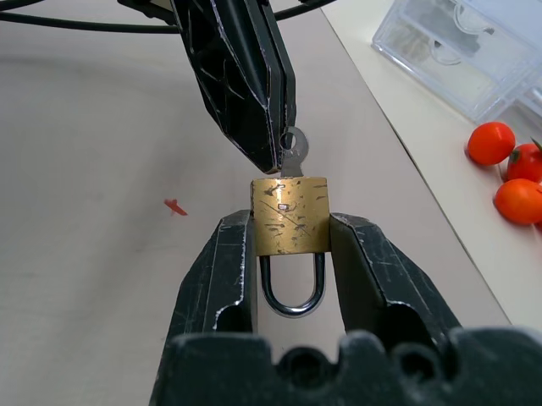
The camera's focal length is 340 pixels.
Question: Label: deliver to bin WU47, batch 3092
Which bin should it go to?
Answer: bin WU47

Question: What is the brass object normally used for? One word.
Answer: Locking

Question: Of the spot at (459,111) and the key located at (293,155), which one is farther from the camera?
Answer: The spot at (459,111).

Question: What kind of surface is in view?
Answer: a plain, light grey tabletop

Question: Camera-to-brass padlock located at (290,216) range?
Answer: 0.096m.

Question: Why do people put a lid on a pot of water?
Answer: A lid traps heat so the water boils faster.

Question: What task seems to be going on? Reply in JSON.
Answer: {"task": "using a key on a padlock"}

